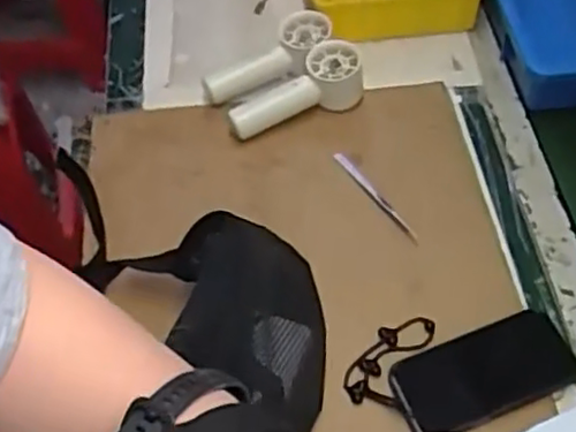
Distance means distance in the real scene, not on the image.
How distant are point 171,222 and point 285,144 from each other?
14.1 cm

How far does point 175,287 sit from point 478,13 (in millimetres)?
469

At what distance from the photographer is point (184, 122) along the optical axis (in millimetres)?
797

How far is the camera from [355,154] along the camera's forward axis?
76.0cm

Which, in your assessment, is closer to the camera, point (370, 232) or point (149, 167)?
point (370, 232)

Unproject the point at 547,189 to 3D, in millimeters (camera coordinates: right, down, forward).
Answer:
(262, -27, 735)

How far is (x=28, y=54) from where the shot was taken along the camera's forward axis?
1.74 m

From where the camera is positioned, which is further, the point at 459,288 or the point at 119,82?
the point at 119,82

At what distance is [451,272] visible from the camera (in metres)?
0.67

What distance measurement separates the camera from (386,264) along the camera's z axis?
2.210 ft

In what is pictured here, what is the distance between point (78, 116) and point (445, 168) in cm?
118.6

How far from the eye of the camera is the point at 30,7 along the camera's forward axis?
76.13 inches

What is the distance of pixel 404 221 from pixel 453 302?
0.10 m

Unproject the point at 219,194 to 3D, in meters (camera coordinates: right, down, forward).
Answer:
(-0.066, -0.022, 0.751)

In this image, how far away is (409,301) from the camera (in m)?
0.65

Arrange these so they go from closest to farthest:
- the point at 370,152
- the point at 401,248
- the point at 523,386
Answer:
1. the point at 523,386
2. the point at 401,248
3. the point at 370,152

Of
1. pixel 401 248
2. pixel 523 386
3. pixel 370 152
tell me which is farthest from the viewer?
pixel 370 152

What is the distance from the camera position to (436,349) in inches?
24.64

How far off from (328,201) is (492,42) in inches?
11.98

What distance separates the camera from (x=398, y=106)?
2.640 ft

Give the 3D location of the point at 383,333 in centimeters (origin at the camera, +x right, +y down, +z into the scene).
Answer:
(8.1, 10.0, 63.8)

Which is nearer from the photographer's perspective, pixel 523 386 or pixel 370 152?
pixel 523 386

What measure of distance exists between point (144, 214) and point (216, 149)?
0.10 metres
